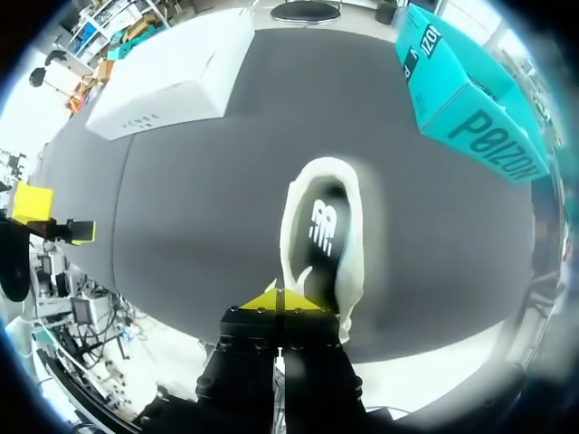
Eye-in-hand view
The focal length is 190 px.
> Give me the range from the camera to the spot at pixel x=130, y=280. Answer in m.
Its depth is about 0.290 m.
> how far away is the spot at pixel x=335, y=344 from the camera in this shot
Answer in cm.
Looks like 6.5 cm.
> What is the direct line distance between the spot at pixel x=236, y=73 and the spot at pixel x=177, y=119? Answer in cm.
~14.5 cm
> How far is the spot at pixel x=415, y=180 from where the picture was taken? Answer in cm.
About 24.4 cm.
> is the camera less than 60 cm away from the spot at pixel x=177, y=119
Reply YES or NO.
YES.
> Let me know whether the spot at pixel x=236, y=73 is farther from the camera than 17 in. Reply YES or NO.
NO.
